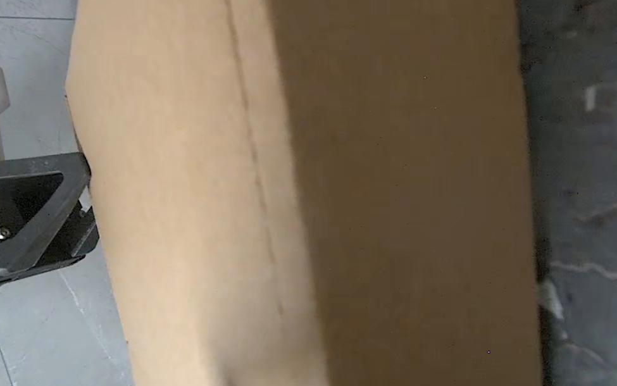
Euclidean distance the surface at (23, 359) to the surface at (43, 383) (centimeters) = 5.1
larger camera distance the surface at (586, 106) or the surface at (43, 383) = surface at (43, 383)
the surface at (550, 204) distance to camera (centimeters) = 7.7
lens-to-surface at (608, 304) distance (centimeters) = 7.0
